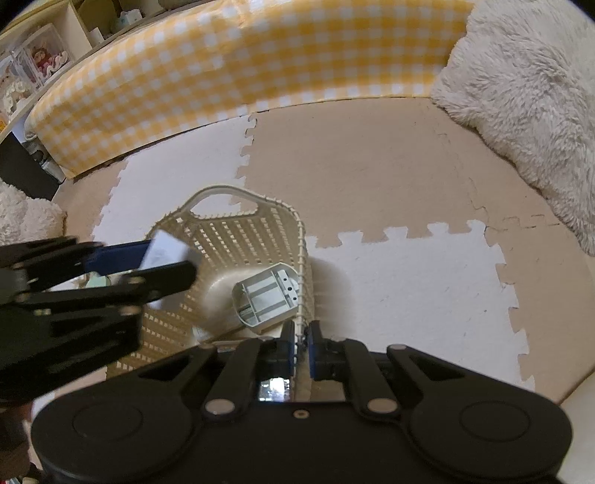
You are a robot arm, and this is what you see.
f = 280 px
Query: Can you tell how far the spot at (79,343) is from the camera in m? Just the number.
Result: 0.071
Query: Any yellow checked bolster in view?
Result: yep
